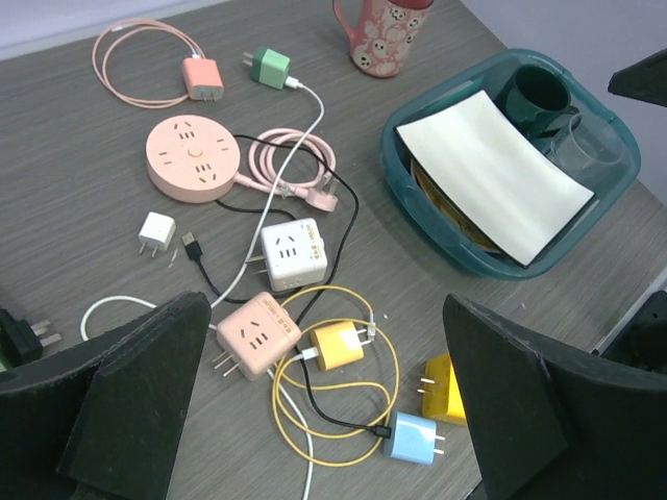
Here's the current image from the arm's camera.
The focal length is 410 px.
If the image were rotated 180 degrees in its own plane, which side of the yellow charger at column 338, row 345 would the round pink socket at column 192, row 158 be on, left or right?
A) right
B) left
A
If a printer prints this photo starting from its bottom edge, which of the yellow cube socket at column 446, row 391 or the round pink socket at column 192, row 158 gets printed first?
A) the yellow cube socket
B) the round pink socket
A
If I tell you to grab whichever is farther left in the image, which do you take, the white cube socket at column 295, row 253 or the round pink socket at column 192, row 158?
A) the round pink socket
B) the white cube socket
A
If a gripper is opened to exactly fit the blue charger at column 412, row 438 and then used on the round pink socket at column 192, row 158, would the opening be too narrow or too wide?
A) too wide
B) too narrow
B
From the camera's view, which side of the blue charger at column 412, row 438 should I push, left or right, to slide it toward the white cube socket at column 295, row 253?
A) left
B) right
B
If detections are sorted by top-left-origin y in descending order, which comes first, the pink cube socket at column 255, row 333 or the blue charger at column 412, row 438?
A) the pink cube socket
B) the blue charger
B
